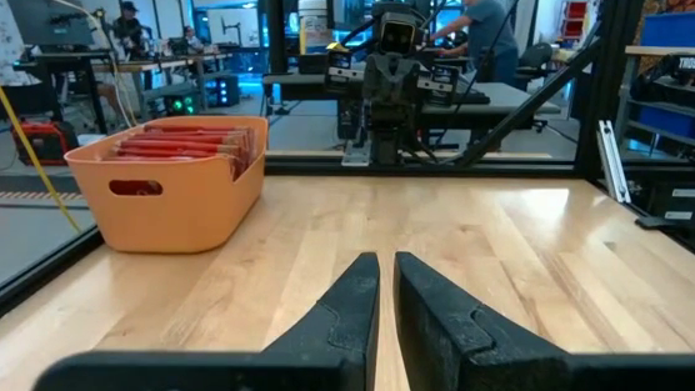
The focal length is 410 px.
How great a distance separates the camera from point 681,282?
1.331ft

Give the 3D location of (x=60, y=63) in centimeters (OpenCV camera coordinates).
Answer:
(-260.7, -120.4, 368.9)

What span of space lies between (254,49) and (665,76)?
5001mm

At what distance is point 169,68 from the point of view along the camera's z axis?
15.358ft

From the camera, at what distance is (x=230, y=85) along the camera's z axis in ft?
17.448

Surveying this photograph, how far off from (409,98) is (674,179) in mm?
520

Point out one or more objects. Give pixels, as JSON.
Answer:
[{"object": "thin slit", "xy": [388, 262]}]

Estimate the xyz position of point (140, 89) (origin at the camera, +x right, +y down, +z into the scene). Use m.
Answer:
(-2.210, -1.134, 4.343)

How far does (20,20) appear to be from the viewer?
3539 mm

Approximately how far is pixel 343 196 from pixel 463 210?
188mm

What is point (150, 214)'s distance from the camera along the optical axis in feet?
1.478

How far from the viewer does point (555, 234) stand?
51.5 centimetres

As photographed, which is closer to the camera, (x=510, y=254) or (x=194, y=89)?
(x=510, y=254)

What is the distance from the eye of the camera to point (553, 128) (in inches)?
192.08

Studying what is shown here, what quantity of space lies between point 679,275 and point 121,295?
1.898 feet

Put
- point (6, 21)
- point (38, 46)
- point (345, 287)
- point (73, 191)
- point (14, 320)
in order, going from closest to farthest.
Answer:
1. point (345, 287)
2. point (14, 320)
3. point (73, 191)
4. point (38, 46)
5. point (6, 21)

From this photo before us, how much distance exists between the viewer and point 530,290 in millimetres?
400

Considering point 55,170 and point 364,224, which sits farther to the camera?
point 55,170
